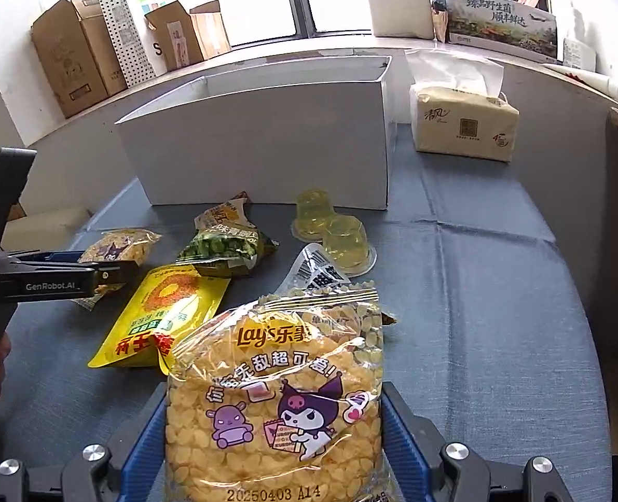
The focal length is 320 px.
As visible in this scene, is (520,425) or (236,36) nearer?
(520,425)

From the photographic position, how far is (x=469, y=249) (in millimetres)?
240

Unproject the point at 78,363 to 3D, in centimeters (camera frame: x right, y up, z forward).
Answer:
(-18.5, -8.5, 19.6)

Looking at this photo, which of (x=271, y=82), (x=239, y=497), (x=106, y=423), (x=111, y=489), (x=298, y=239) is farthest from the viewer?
(x=271, y=82)

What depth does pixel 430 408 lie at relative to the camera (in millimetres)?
150

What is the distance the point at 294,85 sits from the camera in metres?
0.234

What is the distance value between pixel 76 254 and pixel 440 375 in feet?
1.078

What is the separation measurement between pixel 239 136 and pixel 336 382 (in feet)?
0.806

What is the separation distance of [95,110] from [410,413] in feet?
2.560

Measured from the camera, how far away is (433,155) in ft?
1.231

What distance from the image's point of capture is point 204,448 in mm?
81

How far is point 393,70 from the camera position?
0.435 meters

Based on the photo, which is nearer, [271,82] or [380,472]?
[380,472]

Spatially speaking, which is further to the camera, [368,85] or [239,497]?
[368,85]

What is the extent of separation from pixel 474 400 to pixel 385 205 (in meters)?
0.187

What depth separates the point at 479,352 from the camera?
17.1cm

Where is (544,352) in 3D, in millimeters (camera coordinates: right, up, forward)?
(159, -58, 161)

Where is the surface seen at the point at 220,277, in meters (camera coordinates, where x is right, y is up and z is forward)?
(-0.067, -0.019, 0.236)

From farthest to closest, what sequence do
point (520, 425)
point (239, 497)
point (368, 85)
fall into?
point (368, 85)
point (520, 425)
point (239, 497)

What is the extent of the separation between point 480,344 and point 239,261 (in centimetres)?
17.3

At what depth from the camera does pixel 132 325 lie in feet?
0.652

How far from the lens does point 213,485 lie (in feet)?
0.242

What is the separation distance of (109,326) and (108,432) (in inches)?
3.81
